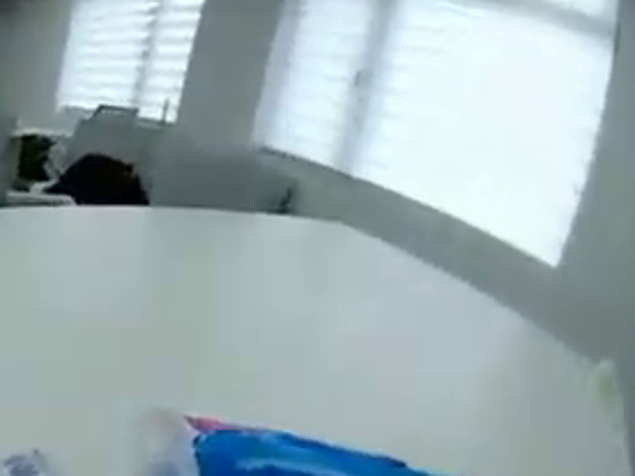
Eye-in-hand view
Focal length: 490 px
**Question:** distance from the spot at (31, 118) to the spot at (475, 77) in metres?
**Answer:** ~4.29 m

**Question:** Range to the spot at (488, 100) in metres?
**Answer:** ~2.24 m

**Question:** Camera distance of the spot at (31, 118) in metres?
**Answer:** ~4.44 m

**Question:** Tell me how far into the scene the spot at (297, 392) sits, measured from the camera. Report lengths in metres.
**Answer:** ~0.48 m

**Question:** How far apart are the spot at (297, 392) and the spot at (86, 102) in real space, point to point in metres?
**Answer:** ~4.37 m

